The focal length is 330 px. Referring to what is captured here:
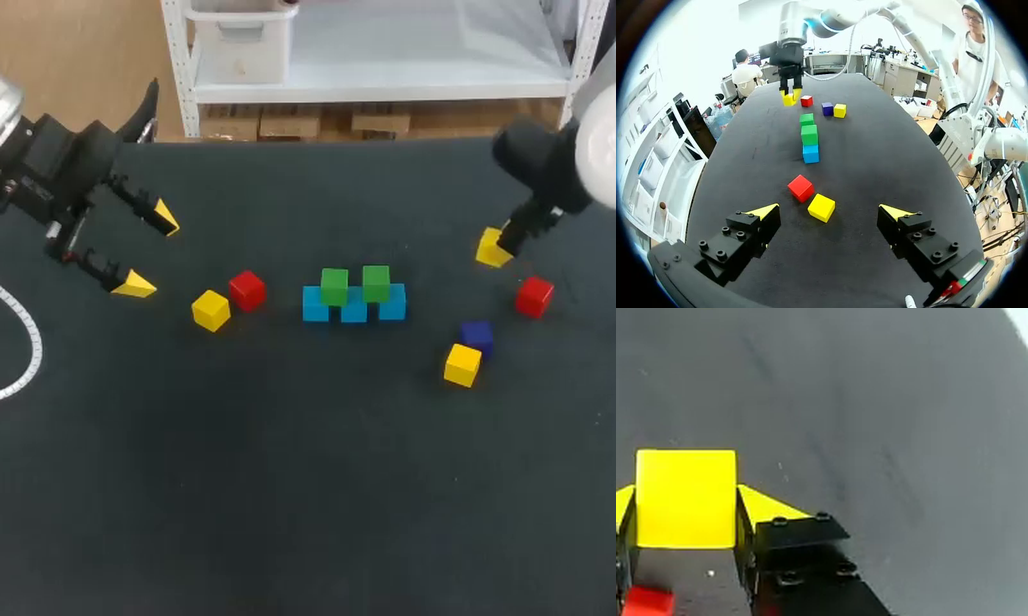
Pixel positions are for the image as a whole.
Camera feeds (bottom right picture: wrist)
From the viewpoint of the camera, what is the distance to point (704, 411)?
0.155 m

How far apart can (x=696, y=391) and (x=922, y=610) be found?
7.20 inches

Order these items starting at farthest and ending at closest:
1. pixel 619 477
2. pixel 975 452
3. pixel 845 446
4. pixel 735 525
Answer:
1. pixel 975 452
2. pixel 845 446
3. pixel 619 477
4. pixel 735 525

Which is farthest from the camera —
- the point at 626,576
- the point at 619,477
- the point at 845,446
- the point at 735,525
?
the point at 845,446

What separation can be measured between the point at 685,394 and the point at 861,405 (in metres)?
0.094

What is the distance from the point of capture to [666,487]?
0.331 feet

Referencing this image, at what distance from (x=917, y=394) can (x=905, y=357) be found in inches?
0.94

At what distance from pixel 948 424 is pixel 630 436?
0.181 meters

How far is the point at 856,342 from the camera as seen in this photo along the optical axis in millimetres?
185

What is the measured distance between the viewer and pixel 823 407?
17.4 centimetres

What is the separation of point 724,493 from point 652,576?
7.4 centimetres

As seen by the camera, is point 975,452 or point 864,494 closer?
point 864,494

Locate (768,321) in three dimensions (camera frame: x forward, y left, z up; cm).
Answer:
(17.0, 2.7, 7.8)

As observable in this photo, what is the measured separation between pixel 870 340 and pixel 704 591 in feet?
0.534

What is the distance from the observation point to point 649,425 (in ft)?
0.480

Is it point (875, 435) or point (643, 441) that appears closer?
point (643, 441)

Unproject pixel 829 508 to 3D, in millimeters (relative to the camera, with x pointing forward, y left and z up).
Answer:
(169, -5, -24)

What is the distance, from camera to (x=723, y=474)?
108 mm

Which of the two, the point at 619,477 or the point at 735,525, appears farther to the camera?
the point at 619,477

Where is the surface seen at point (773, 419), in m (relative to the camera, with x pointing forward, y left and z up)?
(0.165, 0.025, 0.021)

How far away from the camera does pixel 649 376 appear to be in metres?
0.148

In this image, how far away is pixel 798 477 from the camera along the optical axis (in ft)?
0.545

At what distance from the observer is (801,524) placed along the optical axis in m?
0.091
